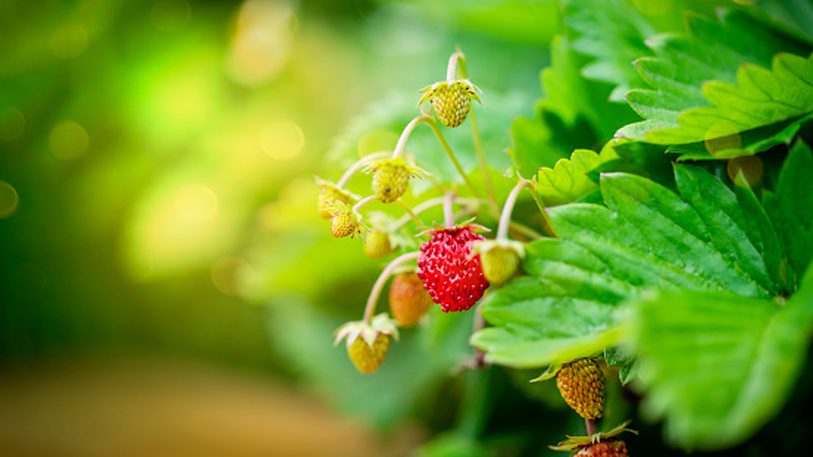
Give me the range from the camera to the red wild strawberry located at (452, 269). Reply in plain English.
About 146 mm from the camera.
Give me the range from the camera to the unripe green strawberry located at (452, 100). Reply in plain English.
About 149 mm from the camera.
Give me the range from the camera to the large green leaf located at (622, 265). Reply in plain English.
About 138 mm from the camera.
